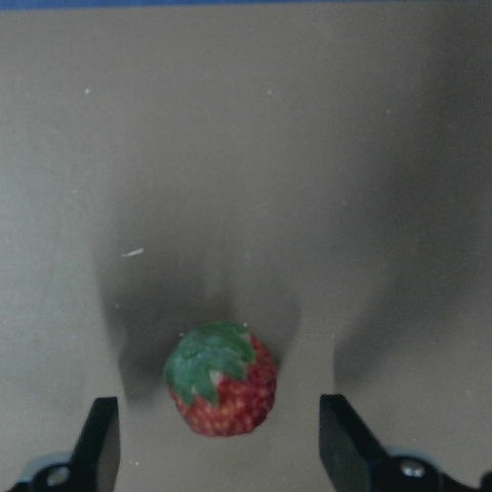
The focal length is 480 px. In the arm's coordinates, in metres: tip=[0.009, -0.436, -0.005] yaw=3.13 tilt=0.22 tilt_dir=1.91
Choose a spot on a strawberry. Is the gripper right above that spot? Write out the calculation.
Strawberry: pixel (219, 371)
Going straight down, the gripper lands at: (215, 409)
Error right in the image ≈ -0.002 m
Error up in the image ≈ 0.032 m
Image right, in the arm's axes = (cos(yaw), sin(yaw)) = (cos(3.13), sin(3.13)) = (-1.000, 0.012)
Image up, in the arm's axes = (-sin(yaw), cos(yaw)) = (-0.012, -1.000)
Move = error right × image right + error up × image up = -0.002 × (-1.000, 0.012) + 0.032 × (-0.012, -1.000) = (0.002, -0.032) m
New position = tip + move = (0.009, -0.436) + (0.002, -0.032) = (0.011, -0.468) m
Distance to move = √(0.002² + (-0.032)²) = 0.032 m
Lined up (within 0.02 m)? 0.032 ≥ 0.02, so no
